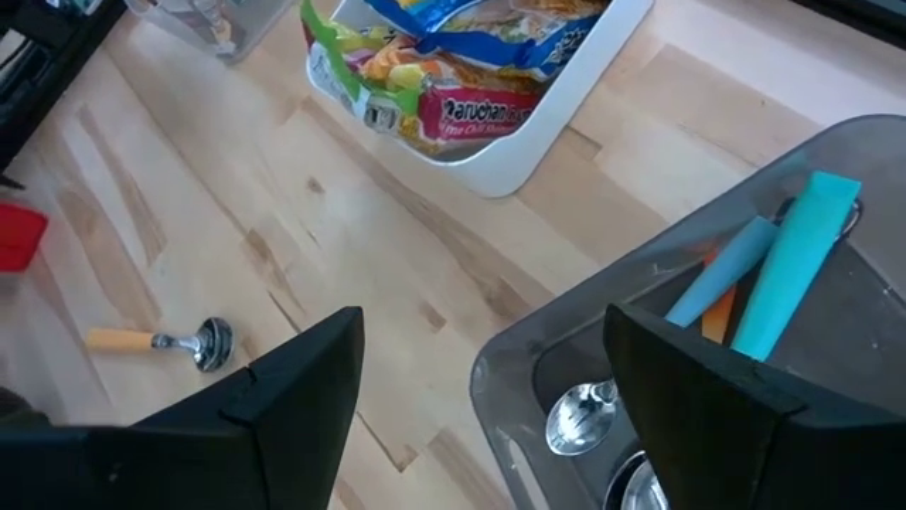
Operator: I need to know whether the teal handle located at (818, 211) is less than 100 mm from the hand's fingertips.
Robot: No
